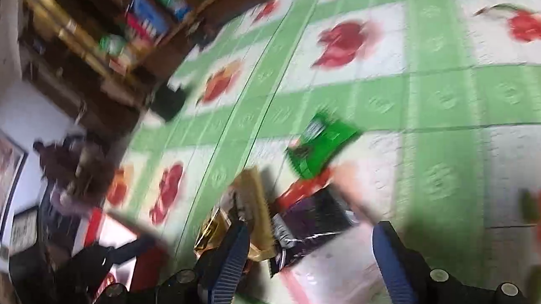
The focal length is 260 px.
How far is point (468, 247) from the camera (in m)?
0.12
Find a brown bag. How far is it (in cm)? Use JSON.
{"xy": [252, 214], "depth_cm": 17.3}
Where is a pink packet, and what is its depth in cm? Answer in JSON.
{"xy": [336, 294], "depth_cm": 13.1}
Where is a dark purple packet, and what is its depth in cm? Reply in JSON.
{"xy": [315, 227], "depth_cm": 15.4}
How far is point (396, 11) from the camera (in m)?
0.25
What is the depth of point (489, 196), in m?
0.12
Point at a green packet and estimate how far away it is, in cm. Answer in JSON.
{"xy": [323, 143], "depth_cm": 18.1}
